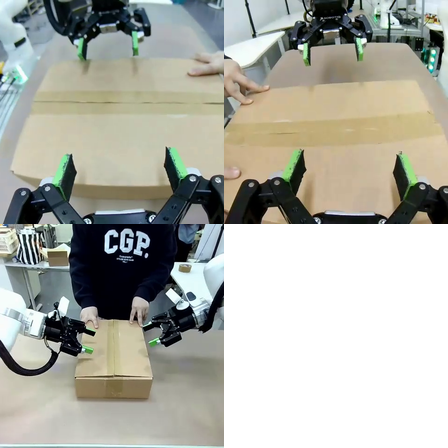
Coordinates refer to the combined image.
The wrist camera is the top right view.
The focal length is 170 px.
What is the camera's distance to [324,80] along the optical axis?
0.531m

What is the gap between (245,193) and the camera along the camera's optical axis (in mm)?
92

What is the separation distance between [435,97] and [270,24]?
216.7cm

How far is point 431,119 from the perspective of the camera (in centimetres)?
21.8

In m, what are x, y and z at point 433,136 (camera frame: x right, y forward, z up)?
(0.129, 0.196, -0.032)

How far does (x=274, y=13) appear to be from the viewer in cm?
212.5

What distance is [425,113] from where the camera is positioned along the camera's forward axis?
0.751 ft

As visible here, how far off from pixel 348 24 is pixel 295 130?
21.0cm

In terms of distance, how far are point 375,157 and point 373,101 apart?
0.343 feet

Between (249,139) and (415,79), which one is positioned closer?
(249,139)

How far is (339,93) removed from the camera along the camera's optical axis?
0.290 m

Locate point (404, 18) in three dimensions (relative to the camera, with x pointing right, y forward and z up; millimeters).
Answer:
(765, 1593, 1054)

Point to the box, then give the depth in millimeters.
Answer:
(341, 126), 232 millimeters

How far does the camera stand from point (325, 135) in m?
0.223

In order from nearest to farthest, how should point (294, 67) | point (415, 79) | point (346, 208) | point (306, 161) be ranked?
point (346, 208), point (306, 161), point (415, 79), point (294, 67)

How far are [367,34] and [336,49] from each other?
1.515ft

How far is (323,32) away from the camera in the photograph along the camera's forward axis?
11.32 inches

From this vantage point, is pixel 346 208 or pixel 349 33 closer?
pixel 346 208
